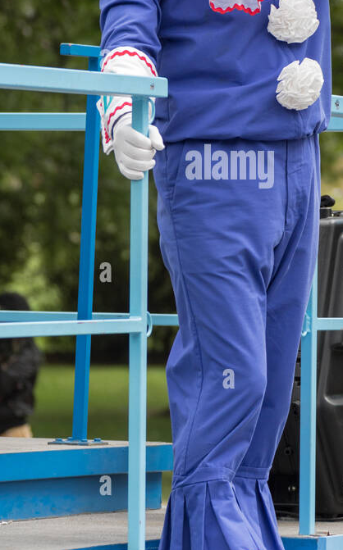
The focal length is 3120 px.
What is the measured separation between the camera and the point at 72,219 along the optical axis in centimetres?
2666

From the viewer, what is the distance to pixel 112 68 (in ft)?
20.0

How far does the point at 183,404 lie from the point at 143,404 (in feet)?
2.87

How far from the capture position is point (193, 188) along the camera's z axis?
645 cm

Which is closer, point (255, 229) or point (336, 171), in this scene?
point (255, 229)

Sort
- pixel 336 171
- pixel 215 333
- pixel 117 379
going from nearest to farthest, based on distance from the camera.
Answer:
pixel 215 333 < pixel 336 171 < pixel 117 379

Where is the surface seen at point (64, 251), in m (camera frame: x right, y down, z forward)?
(-0.96, -0.21, 27.96)

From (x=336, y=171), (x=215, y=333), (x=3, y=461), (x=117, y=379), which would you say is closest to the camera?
(x=215, y=333)

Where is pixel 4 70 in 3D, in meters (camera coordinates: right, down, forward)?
(-0.28, -0.34, 5.27)

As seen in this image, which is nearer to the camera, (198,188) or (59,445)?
(198,188)

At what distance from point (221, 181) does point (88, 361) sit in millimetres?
2605

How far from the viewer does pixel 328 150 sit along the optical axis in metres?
26.7

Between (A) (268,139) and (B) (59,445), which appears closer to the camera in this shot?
(A) (268,139)

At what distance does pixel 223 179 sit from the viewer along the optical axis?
6.44m

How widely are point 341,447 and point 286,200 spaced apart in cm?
121

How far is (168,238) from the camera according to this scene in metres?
6.55

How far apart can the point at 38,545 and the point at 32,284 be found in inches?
1344

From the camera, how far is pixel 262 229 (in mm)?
6423

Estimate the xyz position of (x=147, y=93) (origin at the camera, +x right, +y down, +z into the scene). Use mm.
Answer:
(-45, -342, 5859)

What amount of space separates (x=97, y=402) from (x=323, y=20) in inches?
1105

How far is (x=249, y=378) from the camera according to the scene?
6356 mm

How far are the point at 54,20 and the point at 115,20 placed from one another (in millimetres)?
15159

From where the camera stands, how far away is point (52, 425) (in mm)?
28610
